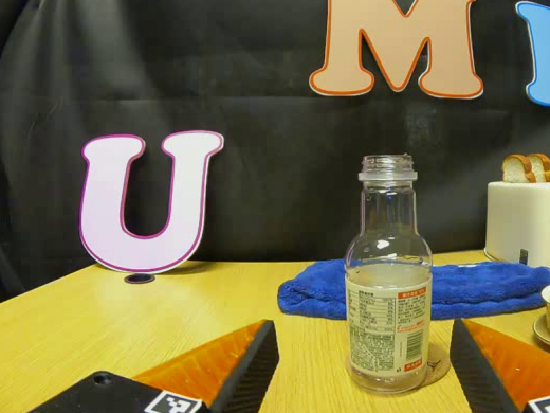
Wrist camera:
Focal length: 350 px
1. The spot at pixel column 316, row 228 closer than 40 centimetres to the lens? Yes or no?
no
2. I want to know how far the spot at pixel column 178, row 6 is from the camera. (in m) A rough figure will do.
~0.57 metres
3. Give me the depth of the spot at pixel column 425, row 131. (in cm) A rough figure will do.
~56 centimetres
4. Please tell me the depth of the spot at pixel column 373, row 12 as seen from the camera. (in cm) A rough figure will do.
~53 centimetres
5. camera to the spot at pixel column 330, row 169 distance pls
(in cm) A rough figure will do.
~59 centimetres
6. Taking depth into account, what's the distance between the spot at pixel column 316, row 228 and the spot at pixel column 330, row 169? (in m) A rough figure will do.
~0.12 metres
